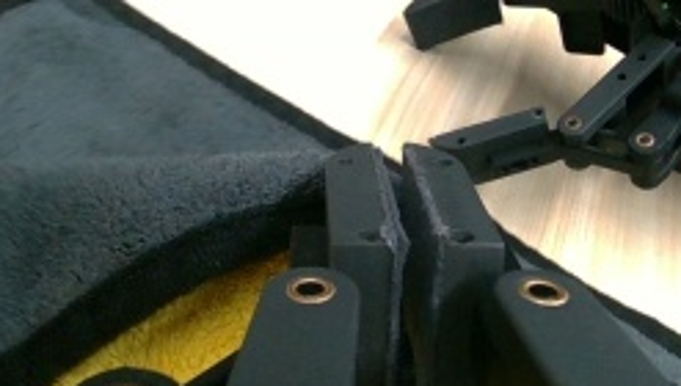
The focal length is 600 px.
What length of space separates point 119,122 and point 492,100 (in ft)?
0.530

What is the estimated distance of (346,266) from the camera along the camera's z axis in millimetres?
81

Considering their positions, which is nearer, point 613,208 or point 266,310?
point 266,310

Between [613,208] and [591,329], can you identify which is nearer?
[591,329]

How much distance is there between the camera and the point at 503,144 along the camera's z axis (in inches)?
8.08

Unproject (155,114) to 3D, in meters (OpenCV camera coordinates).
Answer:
(-0.061, -0.026, 0.197)

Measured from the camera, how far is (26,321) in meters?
0.132

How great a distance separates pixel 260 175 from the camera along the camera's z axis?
144 millimetres

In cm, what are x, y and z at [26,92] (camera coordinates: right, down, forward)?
(-10.0, -3.2, 18.7)

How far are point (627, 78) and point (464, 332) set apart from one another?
148 mm

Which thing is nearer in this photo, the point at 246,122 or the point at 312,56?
the point at 246,122

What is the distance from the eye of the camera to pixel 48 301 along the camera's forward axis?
13.5cm

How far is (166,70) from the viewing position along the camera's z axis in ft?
0.691

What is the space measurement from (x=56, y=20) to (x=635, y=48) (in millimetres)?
203

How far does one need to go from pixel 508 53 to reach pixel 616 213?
0.097 metres

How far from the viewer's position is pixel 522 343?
0.064 m

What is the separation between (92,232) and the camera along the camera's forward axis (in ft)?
0.463

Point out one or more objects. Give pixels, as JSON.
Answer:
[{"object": "grey cloth", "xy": [26, 166]}]
